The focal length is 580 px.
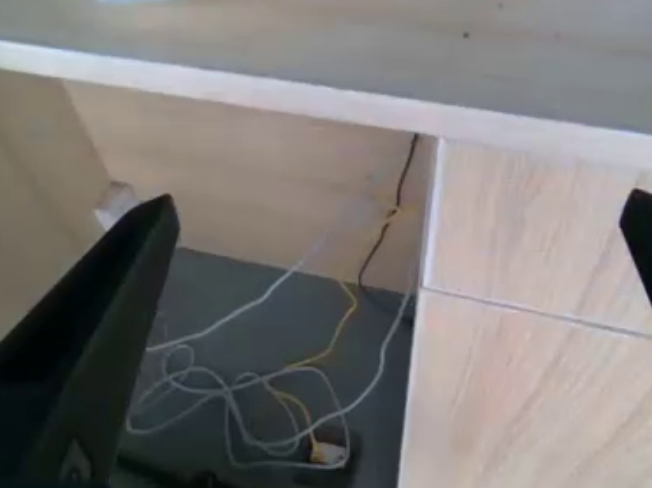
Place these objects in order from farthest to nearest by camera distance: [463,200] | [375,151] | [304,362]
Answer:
1. [304,362]
2. [375,151]
3. [463,200]

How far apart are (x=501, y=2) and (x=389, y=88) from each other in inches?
3.95

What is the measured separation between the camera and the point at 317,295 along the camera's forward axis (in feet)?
4.452

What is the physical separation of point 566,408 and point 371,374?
33.87 inches

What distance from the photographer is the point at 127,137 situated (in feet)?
3.884

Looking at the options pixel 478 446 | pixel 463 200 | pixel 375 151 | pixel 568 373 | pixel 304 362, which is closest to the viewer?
pixel 463 200

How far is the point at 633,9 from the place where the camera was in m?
0.317

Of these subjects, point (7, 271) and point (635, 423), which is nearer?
point (635, 423)

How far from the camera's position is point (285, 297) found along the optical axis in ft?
4.479

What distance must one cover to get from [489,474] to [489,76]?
0.448 meters

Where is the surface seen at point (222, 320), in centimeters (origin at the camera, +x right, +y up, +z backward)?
(-23.5, -17.6, -135.4)

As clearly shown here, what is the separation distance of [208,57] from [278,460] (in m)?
1.013

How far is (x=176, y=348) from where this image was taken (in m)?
1.330

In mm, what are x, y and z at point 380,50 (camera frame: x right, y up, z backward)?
(29, 104, -308)

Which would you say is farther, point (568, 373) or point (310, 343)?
point (310, 343)

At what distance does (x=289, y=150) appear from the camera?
1.067m

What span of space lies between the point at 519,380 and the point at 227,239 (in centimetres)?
107.0

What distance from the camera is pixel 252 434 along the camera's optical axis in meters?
1.204

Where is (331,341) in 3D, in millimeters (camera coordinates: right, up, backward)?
(14, -216, -1291)

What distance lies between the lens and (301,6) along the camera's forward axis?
33.1cm

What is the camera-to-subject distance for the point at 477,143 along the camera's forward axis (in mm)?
268

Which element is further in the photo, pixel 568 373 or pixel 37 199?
pixel 37 199

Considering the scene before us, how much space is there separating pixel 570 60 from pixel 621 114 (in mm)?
44
